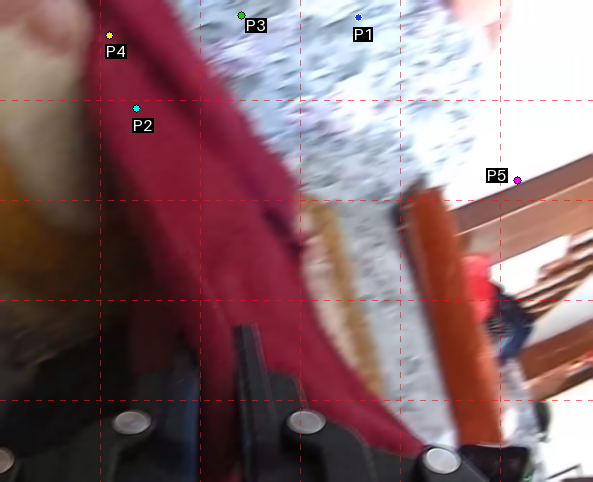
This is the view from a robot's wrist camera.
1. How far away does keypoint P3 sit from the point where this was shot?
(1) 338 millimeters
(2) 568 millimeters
2
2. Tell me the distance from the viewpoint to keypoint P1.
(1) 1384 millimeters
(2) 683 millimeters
2
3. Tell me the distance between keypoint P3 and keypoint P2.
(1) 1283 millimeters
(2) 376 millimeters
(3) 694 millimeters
2
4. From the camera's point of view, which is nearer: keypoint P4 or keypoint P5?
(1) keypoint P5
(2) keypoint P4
2
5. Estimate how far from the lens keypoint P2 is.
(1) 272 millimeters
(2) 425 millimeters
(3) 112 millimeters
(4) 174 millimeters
1
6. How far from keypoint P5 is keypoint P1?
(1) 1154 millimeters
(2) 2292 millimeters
1
